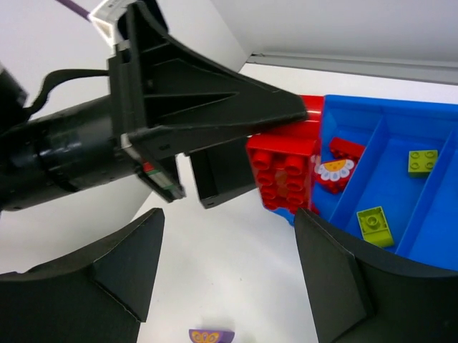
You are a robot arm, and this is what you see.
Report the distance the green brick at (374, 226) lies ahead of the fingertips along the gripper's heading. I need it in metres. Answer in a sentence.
Depth-wise, along the approach, the green brick at (374, 226) lies in front of the fingers by 0.100 metres.
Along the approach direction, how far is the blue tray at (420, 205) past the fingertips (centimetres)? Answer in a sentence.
The approach-axis offset between the TCP and the blue tray at (420, 205) is 9.7 centimetres.
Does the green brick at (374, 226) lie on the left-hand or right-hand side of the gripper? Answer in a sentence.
Relative to the gripper, the green brick at (374, 226) is on the right.
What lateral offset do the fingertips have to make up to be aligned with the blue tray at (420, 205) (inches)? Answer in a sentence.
I need to move sideways to line up with the blue tray at (420, 205), and the move is 8.4 inches right.
